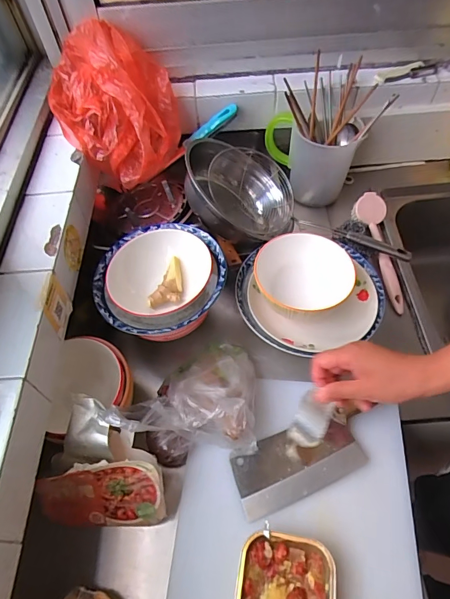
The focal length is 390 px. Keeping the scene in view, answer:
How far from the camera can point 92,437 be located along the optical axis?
19.22 inches

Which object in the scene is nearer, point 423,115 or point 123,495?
point 123,495

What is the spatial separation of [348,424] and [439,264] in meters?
0.594

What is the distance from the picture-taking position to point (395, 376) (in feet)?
1.336

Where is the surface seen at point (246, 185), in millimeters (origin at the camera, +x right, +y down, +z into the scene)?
(41, -217, 748)

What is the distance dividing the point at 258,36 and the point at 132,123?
296mm

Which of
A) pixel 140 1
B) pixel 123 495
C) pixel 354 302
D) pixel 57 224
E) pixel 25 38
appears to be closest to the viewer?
pixel 123 495

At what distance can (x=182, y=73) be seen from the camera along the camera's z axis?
76.5 cm

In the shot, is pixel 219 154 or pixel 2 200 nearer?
pixel 2 200

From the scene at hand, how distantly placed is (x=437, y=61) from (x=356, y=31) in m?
0.168

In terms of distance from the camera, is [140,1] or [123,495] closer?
[123,495]

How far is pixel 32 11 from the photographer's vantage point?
2.260 feet

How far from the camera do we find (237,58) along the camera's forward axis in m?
0.756

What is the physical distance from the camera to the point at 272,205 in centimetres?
74.0

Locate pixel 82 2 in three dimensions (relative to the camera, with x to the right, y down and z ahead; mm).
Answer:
(-251, -523, 693)

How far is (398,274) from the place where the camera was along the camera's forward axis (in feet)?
2.330

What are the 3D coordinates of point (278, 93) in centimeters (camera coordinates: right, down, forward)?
(10.2, -39.7, 75.7)

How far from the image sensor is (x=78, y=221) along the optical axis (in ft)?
2.009

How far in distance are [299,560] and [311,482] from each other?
0.296 ft

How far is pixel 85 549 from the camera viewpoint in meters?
0.627

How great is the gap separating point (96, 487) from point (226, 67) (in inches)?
30.02

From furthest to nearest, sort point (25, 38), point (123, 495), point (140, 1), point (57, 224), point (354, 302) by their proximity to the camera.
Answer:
point (25, 38)
point (140, 1)
point (354, 302)
point (57, 224)
point (123, 495)

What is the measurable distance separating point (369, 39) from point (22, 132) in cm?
64.7
